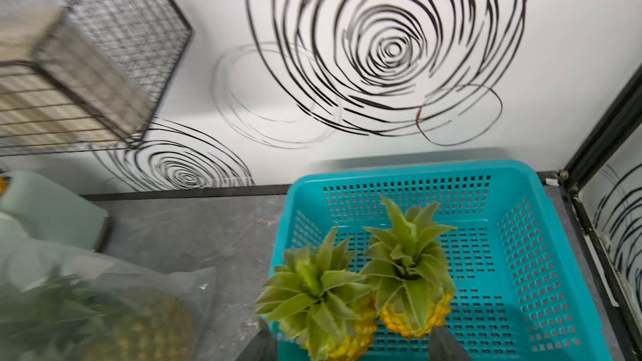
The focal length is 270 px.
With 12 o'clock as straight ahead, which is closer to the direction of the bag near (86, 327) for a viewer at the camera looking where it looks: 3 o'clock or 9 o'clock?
9 o'clock
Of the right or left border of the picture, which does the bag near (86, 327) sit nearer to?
left
